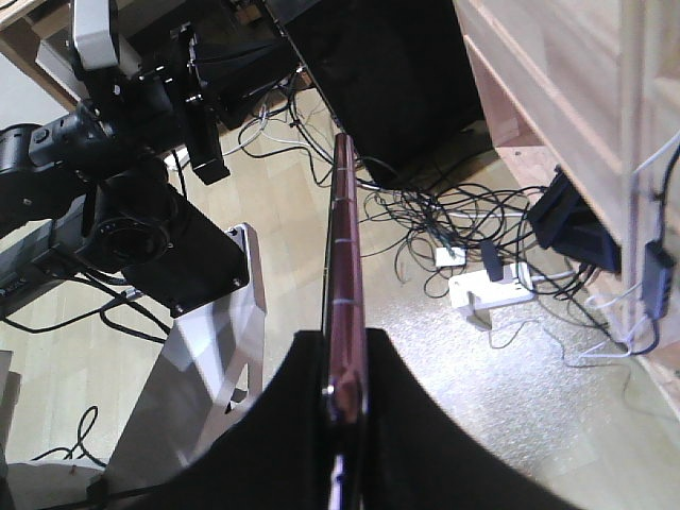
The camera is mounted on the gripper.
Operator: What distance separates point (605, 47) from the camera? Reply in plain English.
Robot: Relative to the camera, point (605, 47) sits at a depth of 0.46 meters.
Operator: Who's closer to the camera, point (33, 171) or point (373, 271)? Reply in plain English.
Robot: For point (33, 171) versus point (373, 271), closer to the camera is point (33, 171).
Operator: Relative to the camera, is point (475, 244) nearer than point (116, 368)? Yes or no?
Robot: yes
